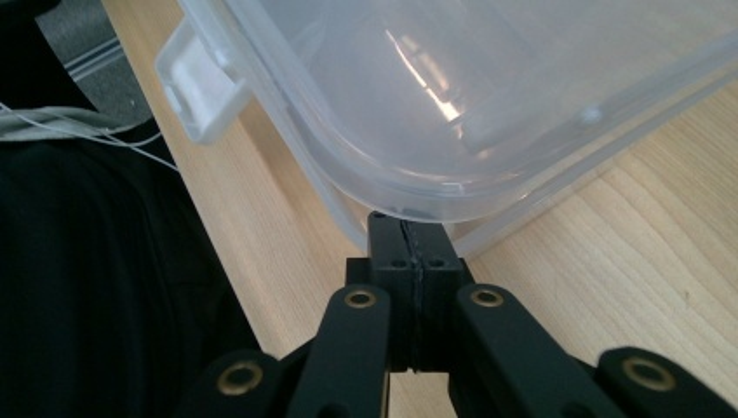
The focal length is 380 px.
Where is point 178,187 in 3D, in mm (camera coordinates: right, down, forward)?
(-169, -19, 335)

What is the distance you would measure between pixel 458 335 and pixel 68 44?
1.570 metres

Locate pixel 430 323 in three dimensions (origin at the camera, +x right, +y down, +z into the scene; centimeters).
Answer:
(1.3, 2.4, 7.9)

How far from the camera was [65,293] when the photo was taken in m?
0.223

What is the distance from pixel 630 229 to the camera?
0.220m

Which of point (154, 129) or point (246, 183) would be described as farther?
point (154, 129)

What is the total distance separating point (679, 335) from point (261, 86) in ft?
0.810

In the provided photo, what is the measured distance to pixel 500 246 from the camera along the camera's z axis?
0.227 m

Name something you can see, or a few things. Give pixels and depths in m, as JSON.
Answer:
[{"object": "latch", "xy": [199, 93], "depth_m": 0.212}]

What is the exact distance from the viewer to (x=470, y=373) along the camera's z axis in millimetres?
66

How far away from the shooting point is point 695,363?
0.195 m

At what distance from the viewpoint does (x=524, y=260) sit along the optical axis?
222 millimetres

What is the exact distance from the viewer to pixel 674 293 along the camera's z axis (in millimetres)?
206

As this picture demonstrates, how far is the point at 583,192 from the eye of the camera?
23.0 centimetres

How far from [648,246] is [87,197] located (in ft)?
1.209

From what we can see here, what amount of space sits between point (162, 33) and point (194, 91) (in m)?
0.160

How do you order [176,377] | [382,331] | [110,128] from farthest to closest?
[110,128], [176,377], [382,331]

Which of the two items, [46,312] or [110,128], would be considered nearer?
[46,312]
